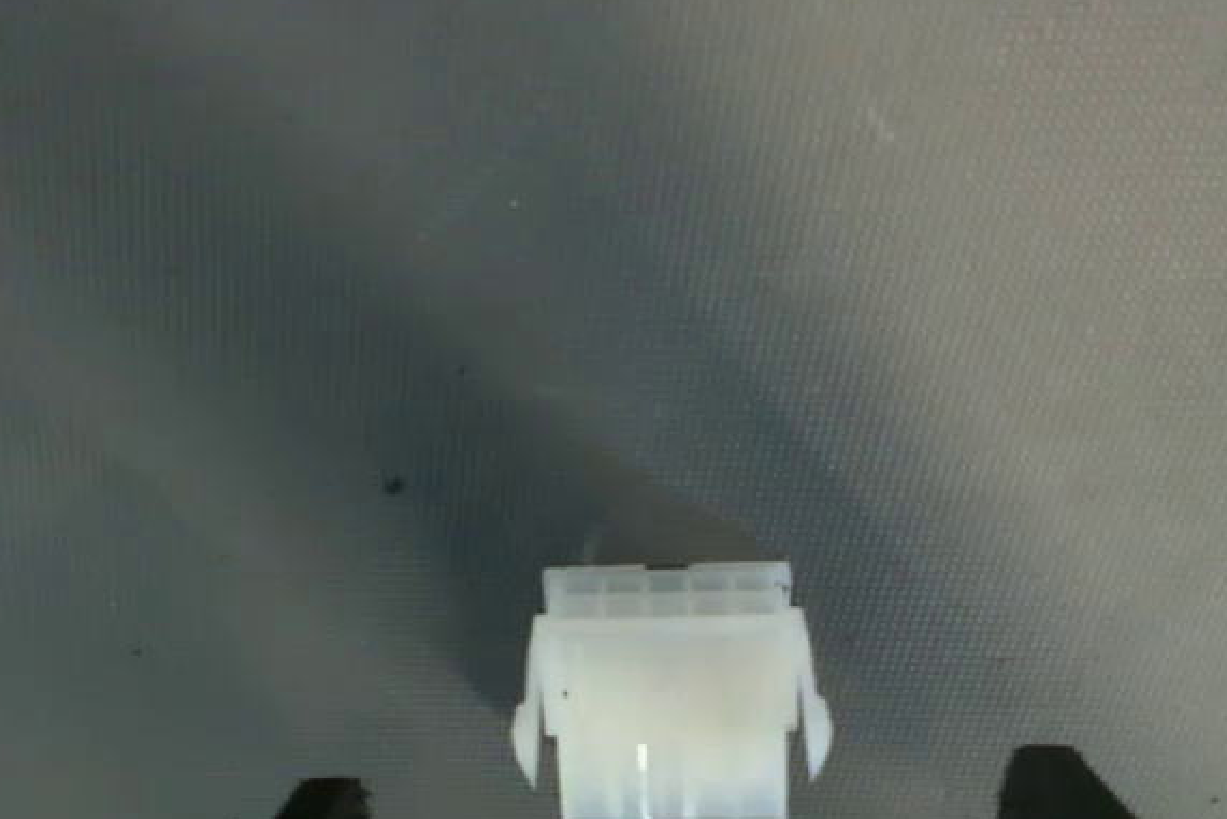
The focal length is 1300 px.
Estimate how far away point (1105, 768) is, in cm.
13.3
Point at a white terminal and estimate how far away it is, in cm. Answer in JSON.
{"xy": [669, 699], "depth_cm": 11.6}
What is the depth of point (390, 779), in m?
0.133
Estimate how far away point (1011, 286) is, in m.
0.111
